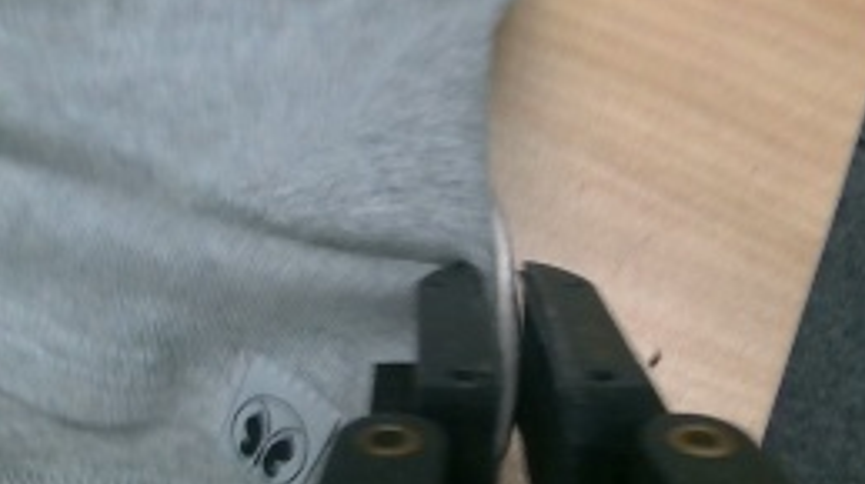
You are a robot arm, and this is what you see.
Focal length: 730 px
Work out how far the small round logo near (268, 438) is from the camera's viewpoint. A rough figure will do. 0.12 m
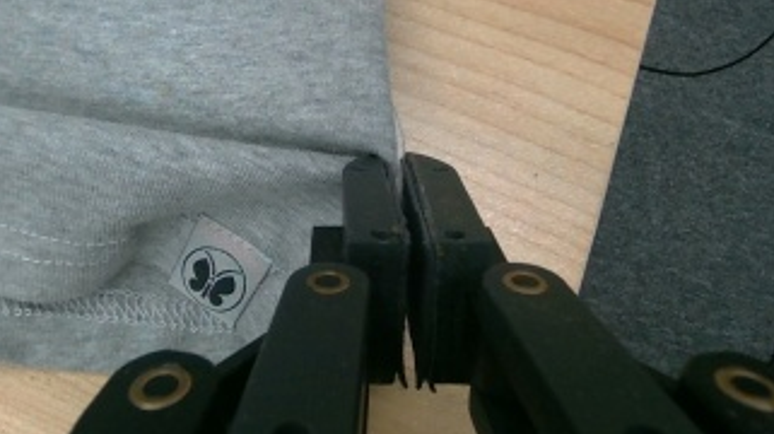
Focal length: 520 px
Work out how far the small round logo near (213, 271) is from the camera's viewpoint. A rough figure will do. 0.11 m
